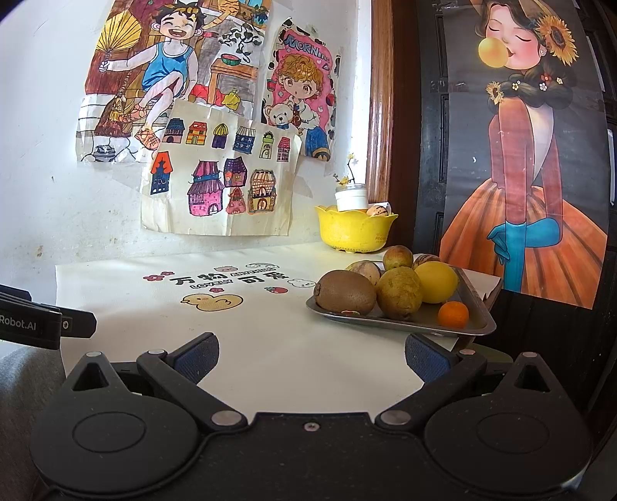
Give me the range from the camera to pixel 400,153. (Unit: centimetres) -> 78.5 centimetres
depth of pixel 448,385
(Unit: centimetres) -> 6.6 centimetres
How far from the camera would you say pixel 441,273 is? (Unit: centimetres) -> 32.5 centimetres
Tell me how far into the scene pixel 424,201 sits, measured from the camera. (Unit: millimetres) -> 904 millimetres
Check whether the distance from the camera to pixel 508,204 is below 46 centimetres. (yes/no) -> no
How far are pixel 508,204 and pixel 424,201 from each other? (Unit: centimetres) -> 29.1 centimetres
